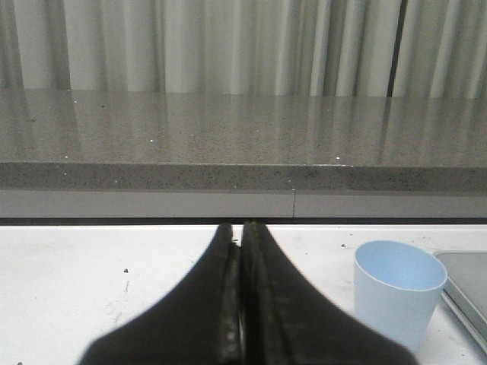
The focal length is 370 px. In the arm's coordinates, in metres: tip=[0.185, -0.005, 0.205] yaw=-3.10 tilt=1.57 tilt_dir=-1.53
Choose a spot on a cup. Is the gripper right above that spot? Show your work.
Cup: pixel (399, 279)
Spot straight below the gripper: below the image
Gap right in the image ≈ 0.159 m
Gap up in the image ≈ 0.204 m
Image right, in the arm's axes = (cos(yaw), sin(yaw)) = (cos(-3.10), sin(-3.10)) = (-0.999, -0.042)
Image up, in the arm's axes = (-sin(yaw), cos(yaw)) = (0.042, -0.999)
Move = gap right * image right + gap up * image up = 0.159 * (-0.999, -0.042) + 0.204 * (0.042, -0.999) = (-0.150, -0.210) m
New position = tip + move = (0.185, -0.005) + (-0.150, -0.210) = (0.035, -0.215) m
Length of the move = sqrt((-0.150)^2 + (-0.210)^2) = 0.258 m
Lined up (within 0.02 m)? 0.258 >= 0.02, so no
